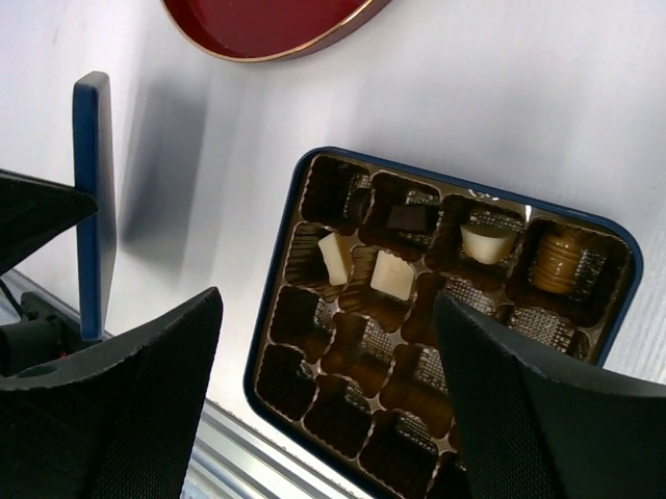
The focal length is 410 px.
**How far to the side of the end effector does the red plate near x=234, y=30 lie?
[A] 8.2 cm left
[B] 8.2 cm right**
[A]

**Measured only along the gripper's pointing direction, how far away from the fingertips is the red plate near x=234, y=30?
[A] 12.9 cm
[B] 59.2 cm
[C] 27.6 cm**
[C]

